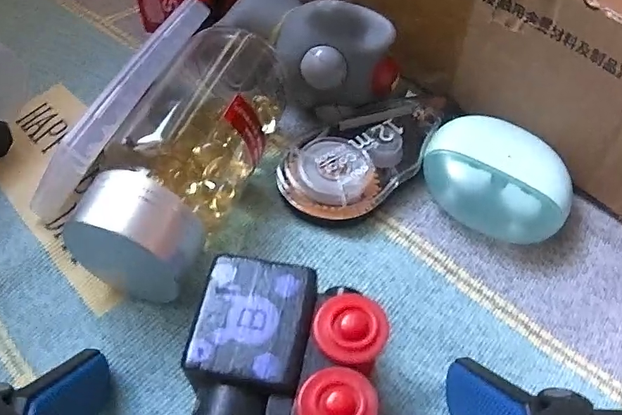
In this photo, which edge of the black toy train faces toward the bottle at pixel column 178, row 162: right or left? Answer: left
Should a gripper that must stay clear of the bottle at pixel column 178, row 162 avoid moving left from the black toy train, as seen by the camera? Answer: yes
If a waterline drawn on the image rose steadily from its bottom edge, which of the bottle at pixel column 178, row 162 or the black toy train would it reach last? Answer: the bottle
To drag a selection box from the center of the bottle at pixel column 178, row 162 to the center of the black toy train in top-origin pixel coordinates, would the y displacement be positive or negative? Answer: positive
